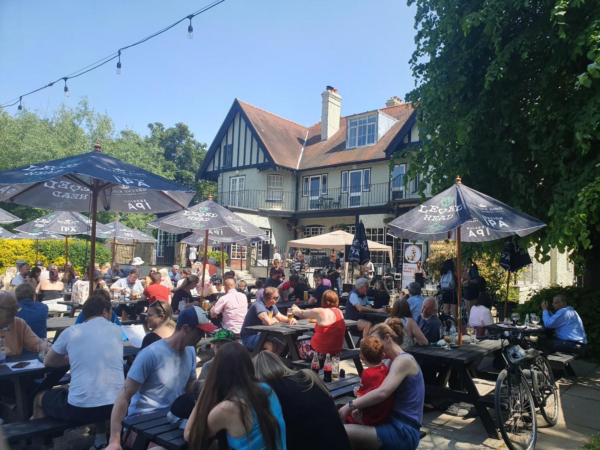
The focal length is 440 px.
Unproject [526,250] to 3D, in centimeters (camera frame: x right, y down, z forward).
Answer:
(444, 51, 871)

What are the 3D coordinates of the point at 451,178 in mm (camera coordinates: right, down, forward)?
(3017, -936, 8836)

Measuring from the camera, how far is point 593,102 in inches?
267

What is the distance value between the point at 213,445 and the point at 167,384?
1.13m

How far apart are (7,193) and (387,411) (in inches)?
202

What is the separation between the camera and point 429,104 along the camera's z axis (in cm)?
906

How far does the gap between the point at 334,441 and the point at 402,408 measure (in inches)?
41.6

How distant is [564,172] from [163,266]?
20.9 meters

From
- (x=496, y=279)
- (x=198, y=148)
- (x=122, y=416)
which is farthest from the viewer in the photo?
(x=198, y=148)

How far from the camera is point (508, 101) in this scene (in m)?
8.03

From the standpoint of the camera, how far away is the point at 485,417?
4789 mm

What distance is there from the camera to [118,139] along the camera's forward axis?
108 ft

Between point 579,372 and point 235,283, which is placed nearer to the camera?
point 579,372

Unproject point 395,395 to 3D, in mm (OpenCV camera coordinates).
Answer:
(758, 1349, 3508)

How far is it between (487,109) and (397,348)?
20.3 ft

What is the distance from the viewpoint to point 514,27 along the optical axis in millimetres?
8562

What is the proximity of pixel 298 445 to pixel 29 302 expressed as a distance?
14.6 ft

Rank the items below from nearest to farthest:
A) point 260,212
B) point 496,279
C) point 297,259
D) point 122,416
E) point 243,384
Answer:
point 243,384, point 122,416, point 496,279, point 297,259, point 260,212

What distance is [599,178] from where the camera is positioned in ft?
21.6

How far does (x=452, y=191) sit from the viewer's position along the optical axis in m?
5.85

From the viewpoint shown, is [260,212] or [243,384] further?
[260,212]

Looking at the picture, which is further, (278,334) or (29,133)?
(29,133)

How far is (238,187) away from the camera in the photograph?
29.0 m
